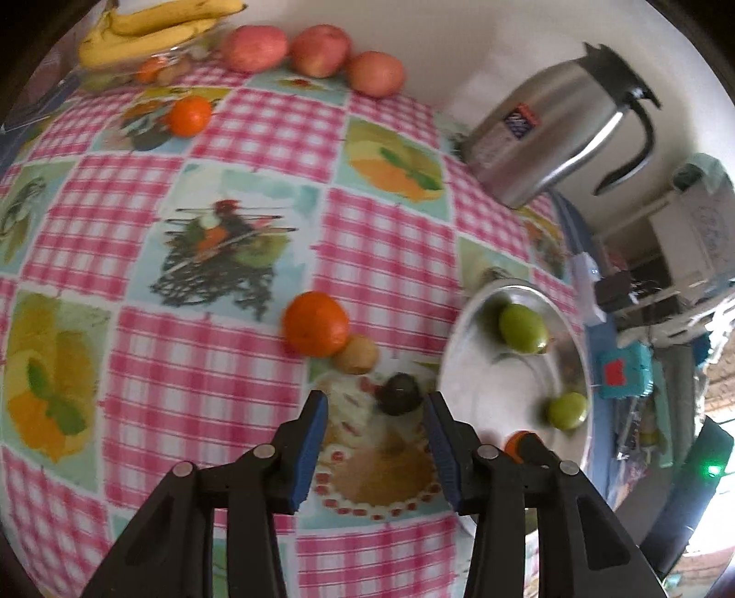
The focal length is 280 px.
Less than 10 inches from the camera: is that where the plate seen at (453, 349) is?
(1) Yes
(2) No
Answer: 1
Tell me the distance from the viewpoint to the dark fruit seen at (398, 394).
(1) 6 inches
(2) 11 inches
(3) 20 inches
(4) 36 inches
Answer: 1
I wonder if the steel jug seen at (551, 137) is further away from the camera than the brown fruit seen at (356, 354).
(1) Yes
(2) No
Answer: 1
From the camera's point of view, which is nearer: the orange seen at (315, 324) or pixel (288, 128)?
(1) pixel (288, 128)
(2) the orange seen at (315, 324)
Answer: 2
What's the depth to pixel (506, 294)?
(1) 18 inches
(2) 9 inches
Answer: 2
If you measured from the camera, would pixel (183, 323) or pixel (476, 422) be closer?
(1) pixel (476, 422)
(2) pixel (183, 323)
Answer: 2
Where along the depth axis is pixel (321, 227), counting from the camera?
(1) 29 inches
(2) 15 inches
(3) 7 inches
Answer: 3
